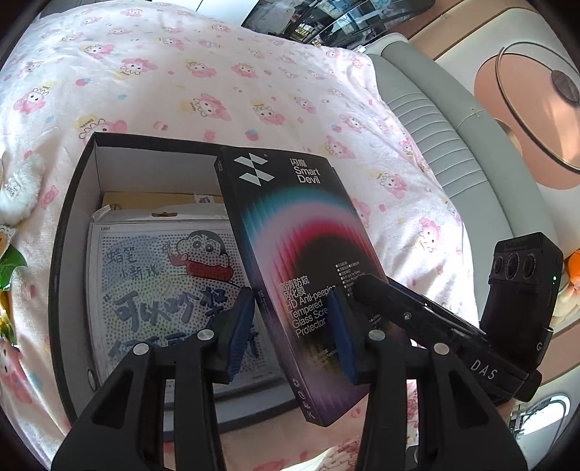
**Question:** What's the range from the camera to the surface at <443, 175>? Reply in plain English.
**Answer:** The image puts the surface at <443, 175> at a depth of 67.5 cm.

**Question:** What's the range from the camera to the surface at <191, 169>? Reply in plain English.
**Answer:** The image puts the surface at <191, 169> at a depth of 21.9 cm.

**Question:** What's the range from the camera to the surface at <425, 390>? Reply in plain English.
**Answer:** The image puts the surface at <425, 390> at a depth of 5.3 cm.

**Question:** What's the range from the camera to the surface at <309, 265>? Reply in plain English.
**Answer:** The image puts the surface at <309, 265> at a depth of 12.4 cm.

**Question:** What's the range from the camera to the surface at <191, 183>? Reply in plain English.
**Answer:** The image puts the surface at <191, 183> at a depth of 23.9 cm.

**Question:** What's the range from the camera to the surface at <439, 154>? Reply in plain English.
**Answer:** The image puts the surface at <439, 154> at a depth of 68.7 cm.

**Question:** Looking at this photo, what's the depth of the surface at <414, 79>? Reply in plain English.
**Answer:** The image puts the surface at <414, 79> at a depth of 80.0 cm.

